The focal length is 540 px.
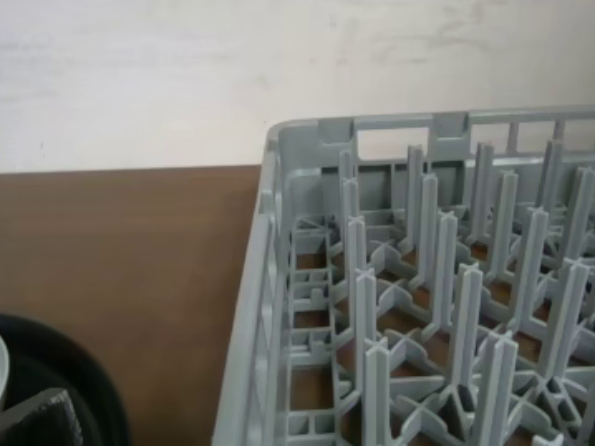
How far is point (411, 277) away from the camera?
0.394m

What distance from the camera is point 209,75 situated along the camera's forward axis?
1.940 feet

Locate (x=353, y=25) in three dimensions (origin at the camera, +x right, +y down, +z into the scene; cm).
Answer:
(5.9, -20.4, 55.3)

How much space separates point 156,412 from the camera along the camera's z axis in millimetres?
324

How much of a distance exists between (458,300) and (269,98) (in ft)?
1.280

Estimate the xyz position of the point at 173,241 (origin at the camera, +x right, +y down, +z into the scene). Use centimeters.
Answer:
(-11.3, 1.7, 50.3)

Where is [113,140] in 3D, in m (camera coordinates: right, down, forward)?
(-0.213, -0.096, 0.639)

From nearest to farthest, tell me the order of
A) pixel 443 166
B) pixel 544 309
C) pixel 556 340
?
pixel 556 340 → pixel 544 309 → pixel 443 166

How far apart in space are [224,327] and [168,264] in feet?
0.342

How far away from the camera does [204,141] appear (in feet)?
2.073

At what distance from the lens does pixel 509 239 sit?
0.386 meters

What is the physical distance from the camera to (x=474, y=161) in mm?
453

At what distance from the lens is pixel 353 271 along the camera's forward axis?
0.334 metres

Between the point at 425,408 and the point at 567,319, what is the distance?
88mm

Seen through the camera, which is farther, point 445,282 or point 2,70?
point 2,70

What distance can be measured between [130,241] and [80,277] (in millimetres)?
63

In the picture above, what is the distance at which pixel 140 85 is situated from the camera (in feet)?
1.978

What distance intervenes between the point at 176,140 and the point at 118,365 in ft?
1.086

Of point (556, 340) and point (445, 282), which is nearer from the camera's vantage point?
point (556, 340)

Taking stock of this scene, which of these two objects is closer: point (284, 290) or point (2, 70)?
point (284, 290)

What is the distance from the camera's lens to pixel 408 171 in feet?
1.403

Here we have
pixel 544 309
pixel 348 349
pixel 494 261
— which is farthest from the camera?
pixel 494 261

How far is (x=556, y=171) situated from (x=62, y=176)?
0.535 metres
